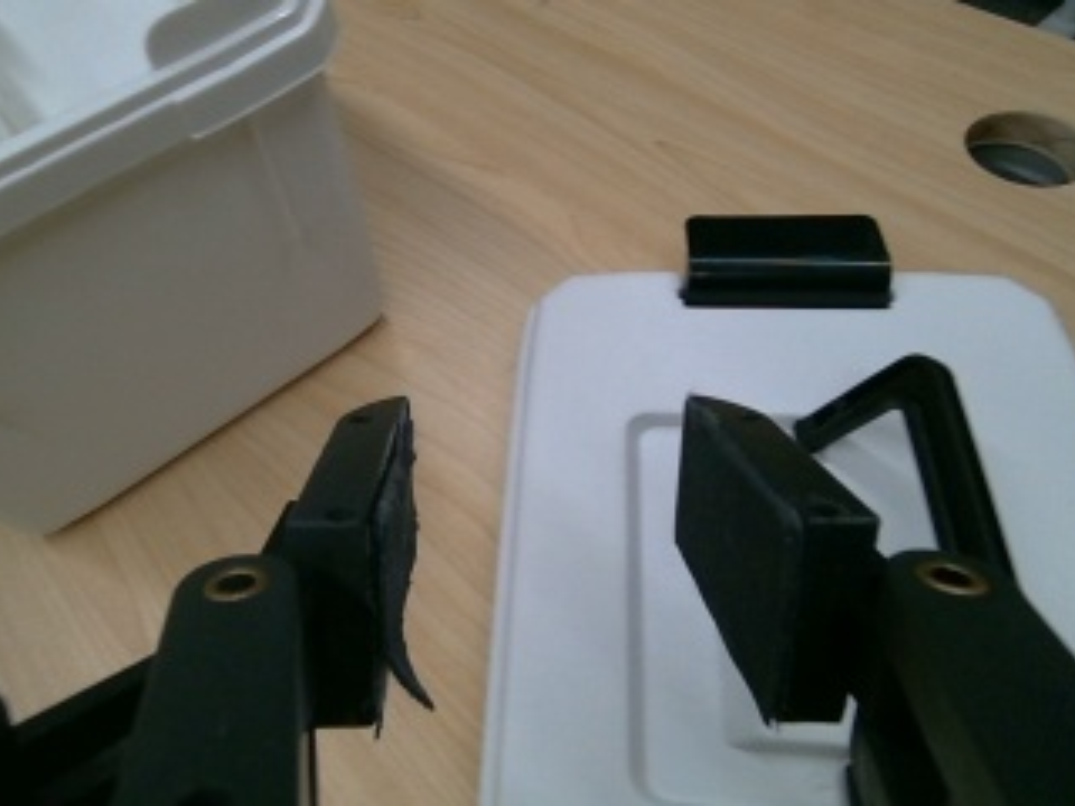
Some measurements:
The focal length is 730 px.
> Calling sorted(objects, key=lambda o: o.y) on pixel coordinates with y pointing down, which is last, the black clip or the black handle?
the black handle
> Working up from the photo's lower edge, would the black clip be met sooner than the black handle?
no
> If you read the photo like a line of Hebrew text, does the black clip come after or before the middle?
before
